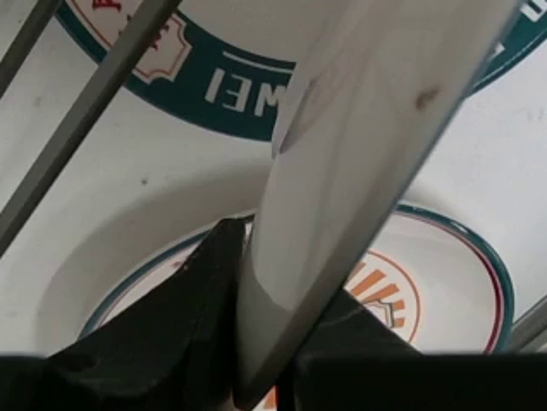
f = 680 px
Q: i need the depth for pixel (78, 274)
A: Maybe 272 mm.
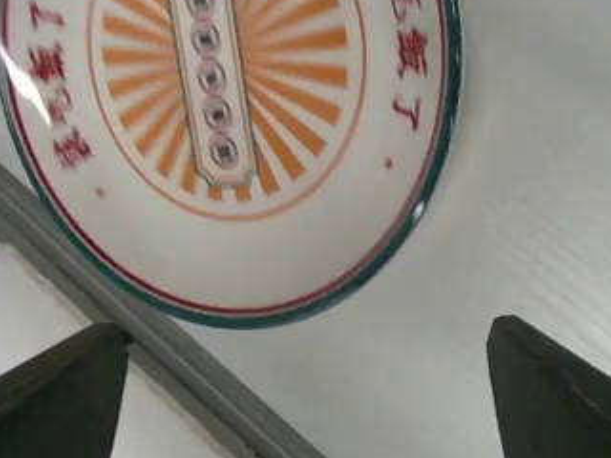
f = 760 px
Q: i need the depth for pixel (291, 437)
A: Maybe 315 mm.
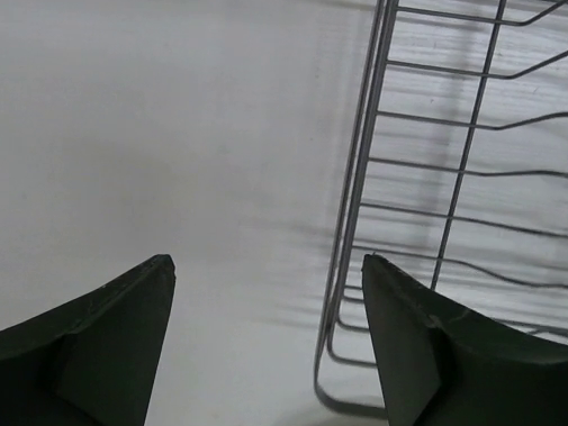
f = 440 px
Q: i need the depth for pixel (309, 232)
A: Maybe 320 mm.
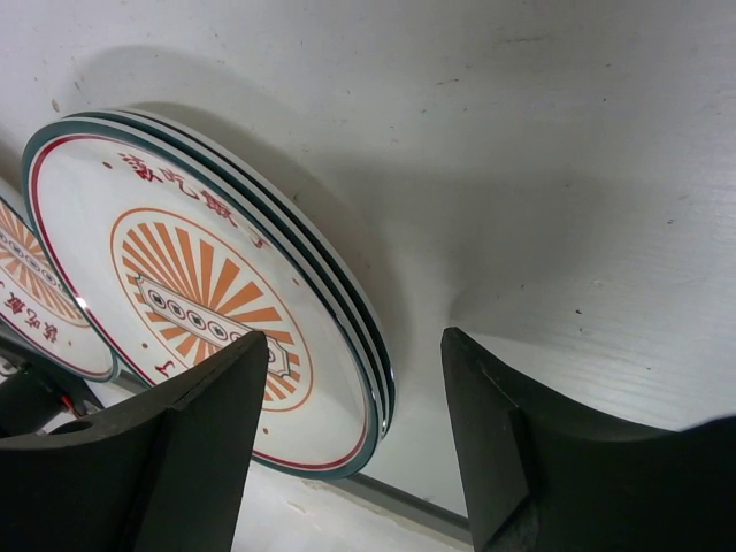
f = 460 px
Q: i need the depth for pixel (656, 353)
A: Maybe 121 mm.
